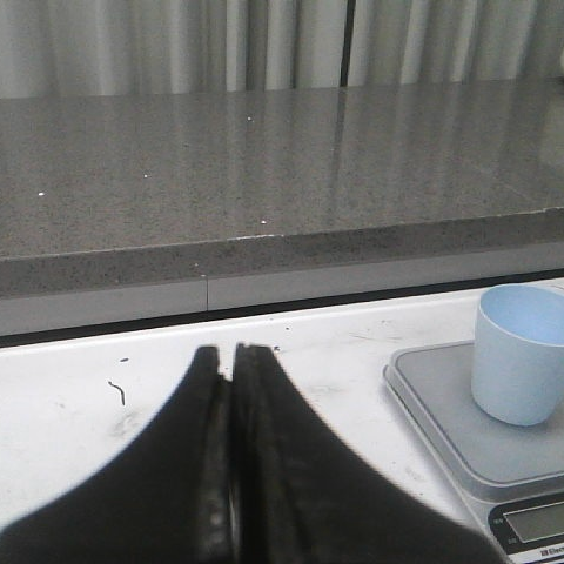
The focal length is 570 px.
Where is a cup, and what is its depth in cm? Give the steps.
Position in the image: (522, 387)
Opposite edges: (513, 423), (544, 287)
Size in pixels = √((544 − 513)² + (423 − 287)²) = 139 px
Real size ≈ 10.1 cm
Depth = focal length × real size ÷ size in pixels = 570 × 10.1 ÷ 139 = 41.4 cm
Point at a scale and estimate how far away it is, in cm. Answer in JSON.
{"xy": [535, 484], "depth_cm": 38.3}
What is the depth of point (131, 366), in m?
0.539
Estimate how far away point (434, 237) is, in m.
0.611
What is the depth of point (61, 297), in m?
0.555
